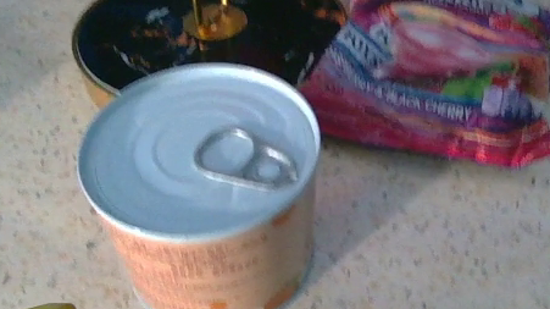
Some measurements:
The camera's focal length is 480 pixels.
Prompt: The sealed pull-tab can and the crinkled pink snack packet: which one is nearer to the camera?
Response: In the comparison between the sealed pull-tab can and the crinkled pink snack packet, the closer to the camera is the sealed pull-tab can.

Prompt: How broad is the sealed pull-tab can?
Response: The sealed pull-tab can has a width of 6.9 cm.

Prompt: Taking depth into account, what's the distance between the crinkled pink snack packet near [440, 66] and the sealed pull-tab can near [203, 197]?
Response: As the crow flies, the crinkled pink snack packet to the sealed pull-tab can is 14.0 cm.

